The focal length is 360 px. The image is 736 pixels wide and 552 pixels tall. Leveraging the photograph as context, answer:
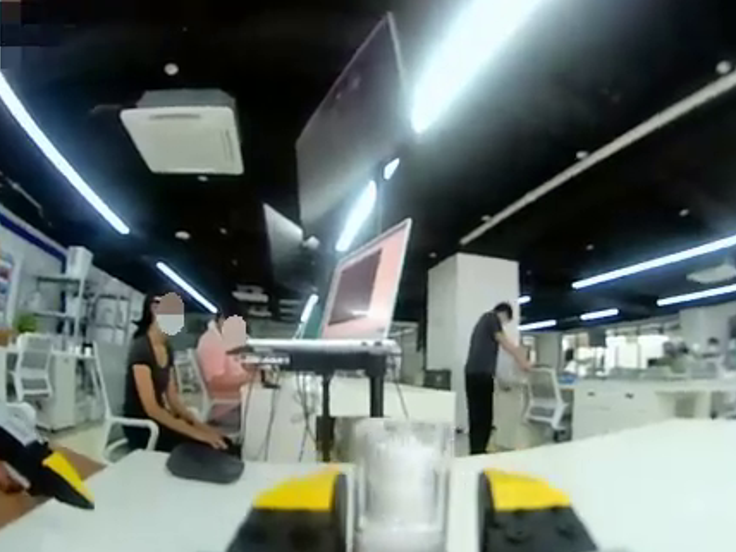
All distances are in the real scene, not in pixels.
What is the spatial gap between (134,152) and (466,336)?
174.52 inches

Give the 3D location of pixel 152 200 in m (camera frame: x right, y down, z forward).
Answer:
(-2.601, -0.967, 3.722)

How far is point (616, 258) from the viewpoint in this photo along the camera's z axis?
4158mm

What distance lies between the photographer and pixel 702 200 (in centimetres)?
255.6

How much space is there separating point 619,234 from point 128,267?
7.379 meters

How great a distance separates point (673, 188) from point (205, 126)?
13.867 feet

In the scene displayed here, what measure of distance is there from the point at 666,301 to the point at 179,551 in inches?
236.02

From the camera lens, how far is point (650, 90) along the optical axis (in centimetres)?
170.7

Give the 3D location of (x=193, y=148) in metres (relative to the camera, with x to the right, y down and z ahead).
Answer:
(-1.462, -1.081, 2.627)

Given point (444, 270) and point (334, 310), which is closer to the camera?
point (334, 310)

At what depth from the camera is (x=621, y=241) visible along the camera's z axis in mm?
3881

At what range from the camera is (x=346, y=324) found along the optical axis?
776 mm

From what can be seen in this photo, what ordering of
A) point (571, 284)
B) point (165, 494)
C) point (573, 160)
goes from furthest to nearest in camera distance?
point (571, 284), point (573, 160), point (165, 494)

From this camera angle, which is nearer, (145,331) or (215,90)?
(145,331)

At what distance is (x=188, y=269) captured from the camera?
18.693 feet

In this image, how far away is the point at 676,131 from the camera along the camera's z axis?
192.6 centimetres

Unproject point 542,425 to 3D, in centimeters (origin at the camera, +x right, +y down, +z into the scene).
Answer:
(156.1, 133.3, 277.1)

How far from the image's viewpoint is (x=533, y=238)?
4393 millimetres

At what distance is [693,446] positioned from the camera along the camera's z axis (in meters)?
0.397

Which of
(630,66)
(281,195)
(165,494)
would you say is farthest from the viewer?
(281,195)

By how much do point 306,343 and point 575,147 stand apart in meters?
3.029

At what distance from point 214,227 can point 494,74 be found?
3.933 m

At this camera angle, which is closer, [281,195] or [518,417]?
[518,417]
